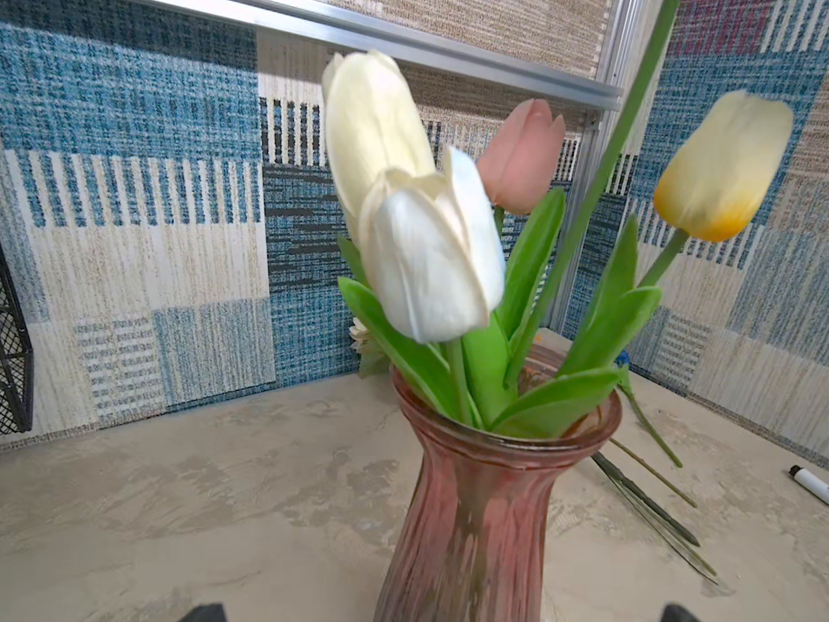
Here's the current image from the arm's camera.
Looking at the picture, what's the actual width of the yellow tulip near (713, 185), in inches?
1.2 inches.
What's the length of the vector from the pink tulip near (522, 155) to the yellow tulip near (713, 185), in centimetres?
7.5 centimetres.
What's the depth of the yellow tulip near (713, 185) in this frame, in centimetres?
14.6 centimetres.
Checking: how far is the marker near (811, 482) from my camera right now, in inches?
20.4 inches.
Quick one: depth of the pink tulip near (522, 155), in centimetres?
18.9 centimetres.
